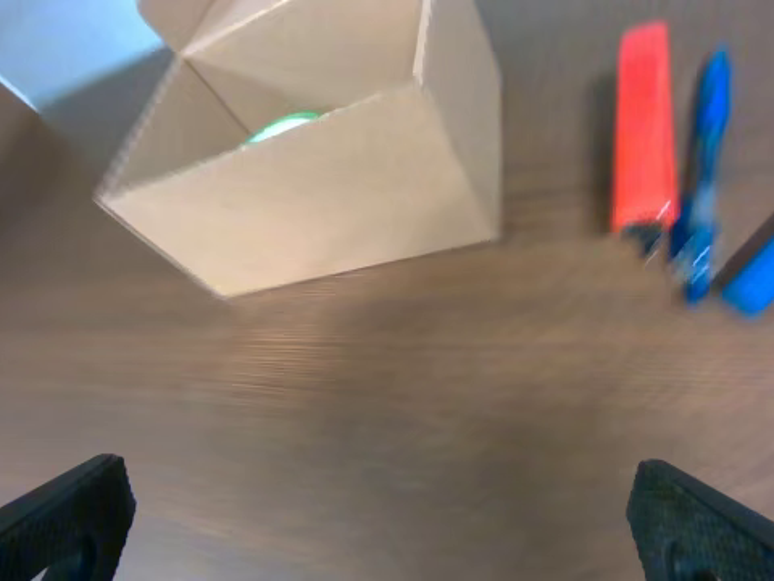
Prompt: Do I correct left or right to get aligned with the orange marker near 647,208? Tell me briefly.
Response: Right, as far as I can tell.

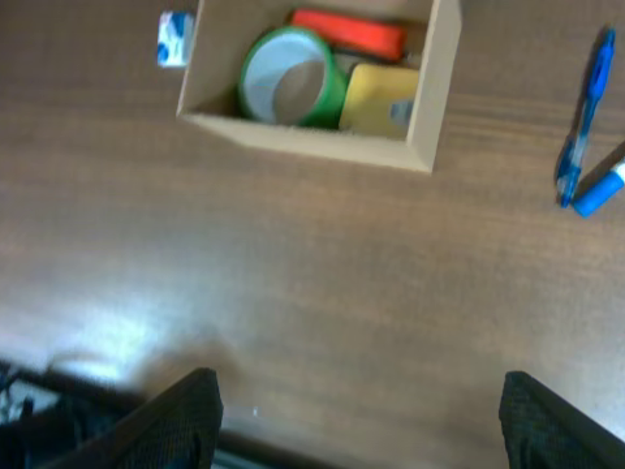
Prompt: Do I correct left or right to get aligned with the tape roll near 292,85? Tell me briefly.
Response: Left, as far as I can tell.

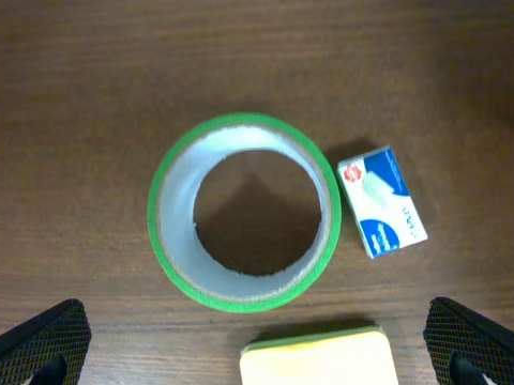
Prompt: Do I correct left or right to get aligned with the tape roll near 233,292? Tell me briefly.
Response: Left, as far as I can tell.

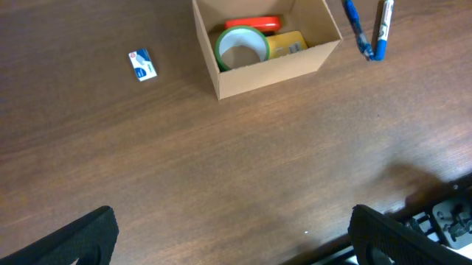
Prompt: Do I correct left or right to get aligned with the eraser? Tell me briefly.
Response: Left, as far as I can tell.

